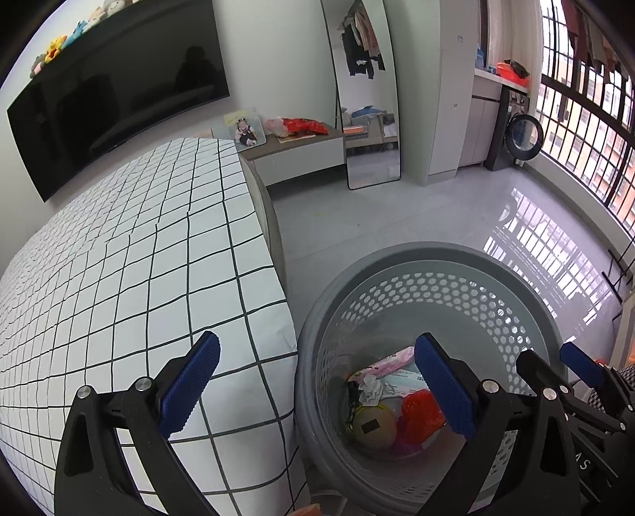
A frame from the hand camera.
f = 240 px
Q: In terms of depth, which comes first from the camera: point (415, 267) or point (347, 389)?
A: point (415, 267)
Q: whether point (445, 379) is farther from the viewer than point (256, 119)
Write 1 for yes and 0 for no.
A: 0
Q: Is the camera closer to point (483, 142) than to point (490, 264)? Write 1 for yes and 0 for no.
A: 0
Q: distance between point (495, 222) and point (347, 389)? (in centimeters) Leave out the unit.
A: 149.5
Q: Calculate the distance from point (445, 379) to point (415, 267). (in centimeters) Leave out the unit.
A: 18.6
